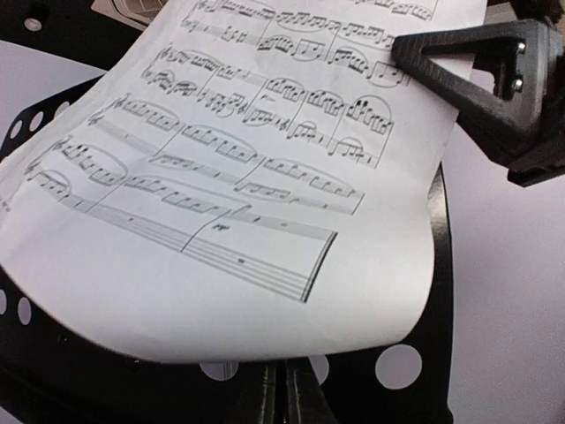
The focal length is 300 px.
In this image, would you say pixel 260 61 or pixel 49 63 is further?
pixel 49 63

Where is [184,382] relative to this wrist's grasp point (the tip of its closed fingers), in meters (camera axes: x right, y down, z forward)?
(-0.053, 0.044, 0.047)

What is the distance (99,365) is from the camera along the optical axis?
14.9 cm

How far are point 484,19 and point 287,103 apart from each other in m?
0.124

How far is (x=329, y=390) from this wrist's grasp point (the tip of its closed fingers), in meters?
0.054

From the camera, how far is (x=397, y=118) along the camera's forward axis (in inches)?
5.07

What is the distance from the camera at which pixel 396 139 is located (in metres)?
0.131

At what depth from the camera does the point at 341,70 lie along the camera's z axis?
13.8 centimetres

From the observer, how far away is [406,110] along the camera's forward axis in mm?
127

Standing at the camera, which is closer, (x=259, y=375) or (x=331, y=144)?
(x=259, y=375)

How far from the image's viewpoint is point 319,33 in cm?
14.6

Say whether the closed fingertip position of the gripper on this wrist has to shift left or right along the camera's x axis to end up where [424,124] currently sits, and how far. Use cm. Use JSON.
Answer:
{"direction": "right", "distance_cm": 6.6}

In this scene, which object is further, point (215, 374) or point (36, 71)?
point (36, 71)

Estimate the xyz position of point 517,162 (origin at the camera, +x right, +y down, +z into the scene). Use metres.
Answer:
(0.108, -0.020, 0.106)

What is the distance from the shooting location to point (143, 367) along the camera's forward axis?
14.6 centimetres

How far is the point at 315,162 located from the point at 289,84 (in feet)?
0.156

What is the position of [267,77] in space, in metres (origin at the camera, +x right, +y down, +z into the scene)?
(-0.007, -0.074, 0.159)

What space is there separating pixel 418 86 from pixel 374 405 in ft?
0.511

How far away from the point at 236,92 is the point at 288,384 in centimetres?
14.7

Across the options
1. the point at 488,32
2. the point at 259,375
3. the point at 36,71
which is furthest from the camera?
the point at 36,71

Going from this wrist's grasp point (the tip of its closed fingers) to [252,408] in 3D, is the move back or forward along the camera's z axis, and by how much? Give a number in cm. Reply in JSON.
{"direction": "back", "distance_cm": 3.4}

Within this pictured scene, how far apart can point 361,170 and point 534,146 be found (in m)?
0.080

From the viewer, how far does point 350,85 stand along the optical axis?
136 mm

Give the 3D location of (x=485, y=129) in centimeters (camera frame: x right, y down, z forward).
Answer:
(9.0, -3.4, 10.7)

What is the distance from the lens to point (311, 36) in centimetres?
14.8

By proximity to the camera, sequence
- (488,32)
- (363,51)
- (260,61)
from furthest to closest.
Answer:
1. (260,61)
2. (363,51)
3. (488,32)
